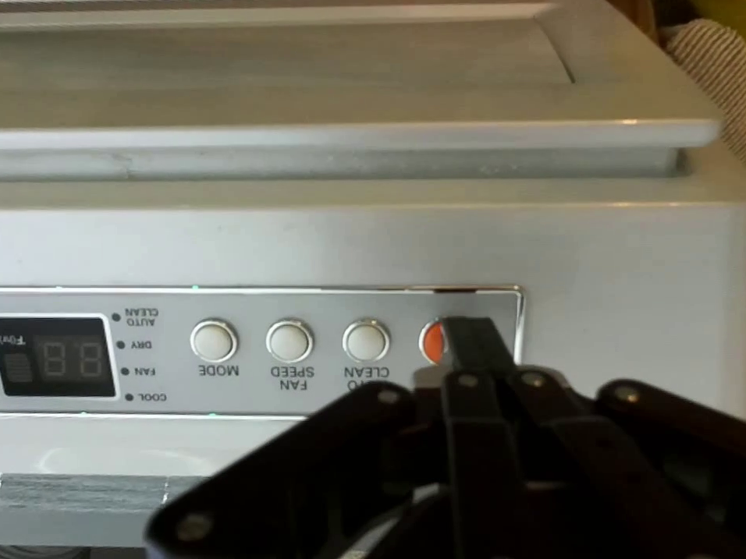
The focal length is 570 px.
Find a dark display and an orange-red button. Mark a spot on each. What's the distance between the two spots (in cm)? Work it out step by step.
Dark display: pixel (52, 359), depth ≈ 19.8 cm
Orange-red button: pixel (431, 343), depth ≈ 19.1 cm
Offset across the image ≈ 13.0 cm
Depth offset = 19.8 − 19.1 = 0.7 cm
Distance = √(offset across the image² + depth offset²) = √(13.0² + 0.7²) = 13.0 cm
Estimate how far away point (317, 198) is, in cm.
18.1
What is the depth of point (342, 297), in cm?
18.7
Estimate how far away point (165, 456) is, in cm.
20.9
